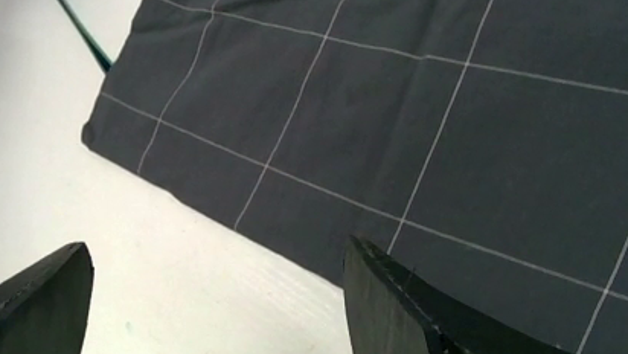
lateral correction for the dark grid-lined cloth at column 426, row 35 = right
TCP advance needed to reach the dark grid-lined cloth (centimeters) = 19
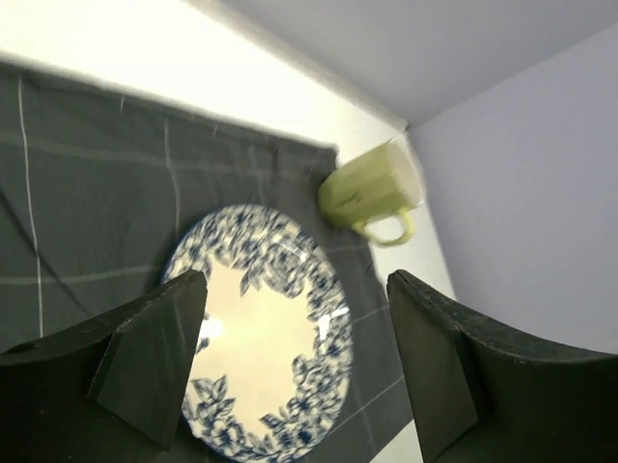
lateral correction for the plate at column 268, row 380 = left
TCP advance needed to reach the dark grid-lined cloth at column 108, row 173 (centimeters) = 12
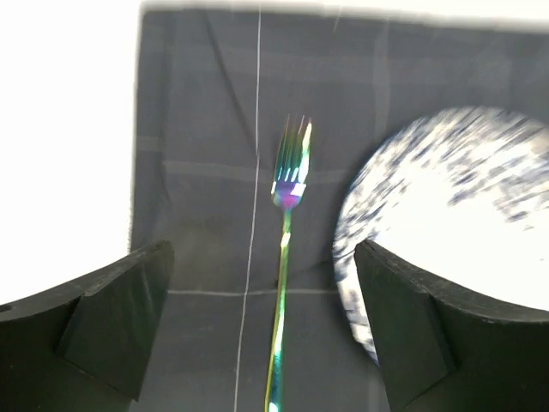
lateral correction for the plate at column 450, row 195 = right
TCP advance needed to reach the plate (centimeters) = 10
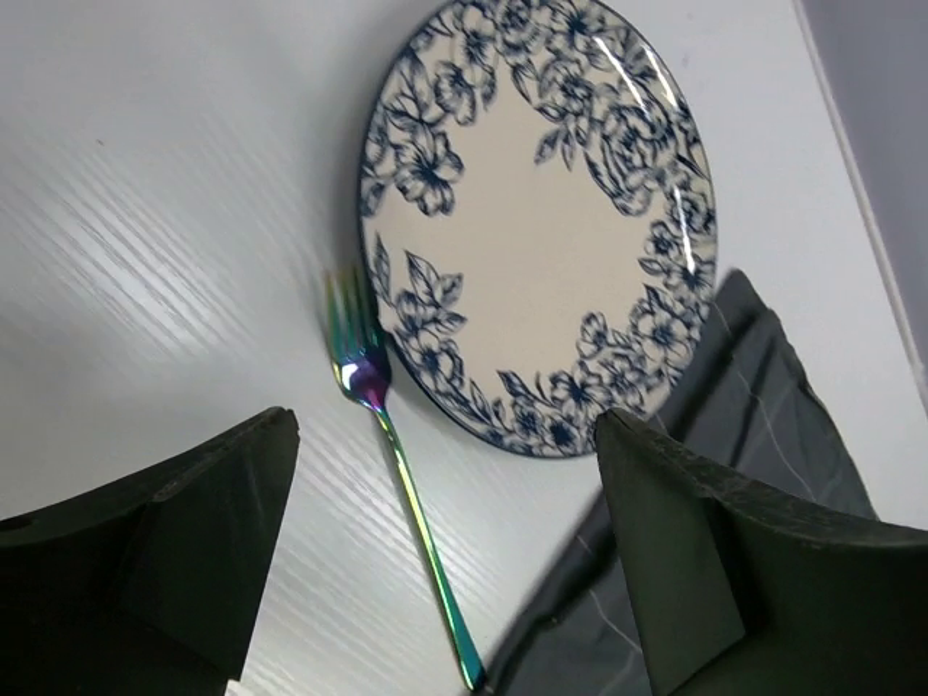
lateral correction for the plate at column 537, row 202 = right
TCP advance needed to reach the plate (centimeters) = 14
